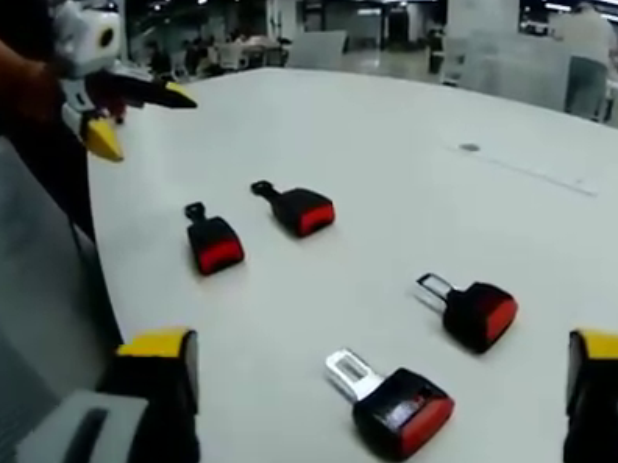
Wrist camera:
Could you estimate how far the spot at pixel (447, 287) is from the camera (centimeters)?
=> Looks like 25.9 cm.
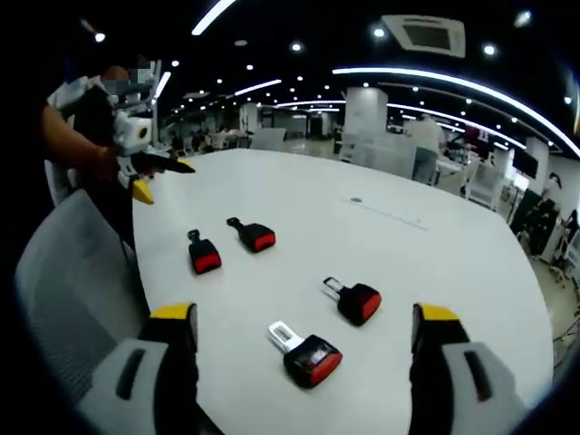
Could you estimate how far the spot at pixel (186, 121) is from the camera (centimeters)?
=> Looks like 518.4 cm.
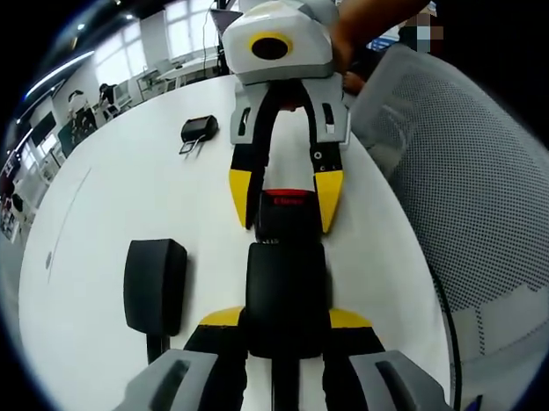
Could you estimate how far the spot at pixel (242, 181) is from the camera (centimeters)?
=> Looks like 14.8 cm.
